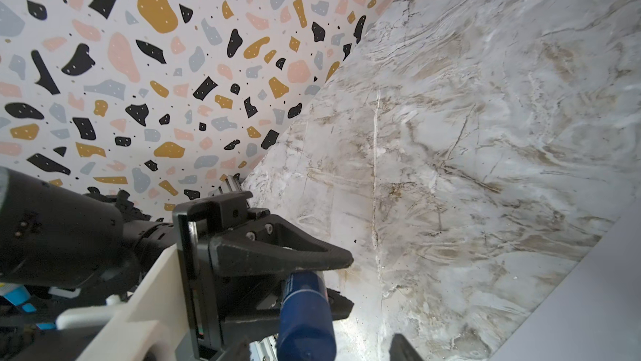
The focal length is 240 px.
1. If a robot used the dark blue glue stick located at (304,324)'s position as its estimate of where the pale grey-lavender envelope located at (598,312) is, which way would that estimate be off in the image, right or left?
left
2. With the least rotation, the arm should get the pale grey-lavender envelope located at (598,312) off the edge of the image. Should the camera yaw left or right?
left
